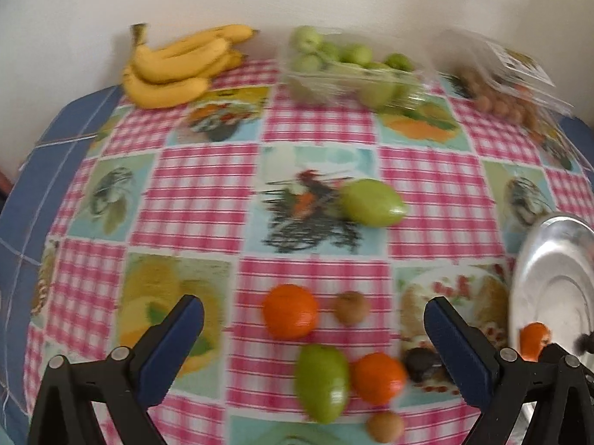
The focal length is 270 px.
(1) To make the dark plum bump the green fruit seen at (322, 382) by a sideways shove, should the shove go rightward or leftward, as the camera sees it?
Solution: Leftward.
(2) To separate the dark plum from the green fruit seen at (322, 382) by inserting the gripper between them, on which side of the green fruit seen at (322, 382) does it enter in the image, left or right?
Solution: Right.
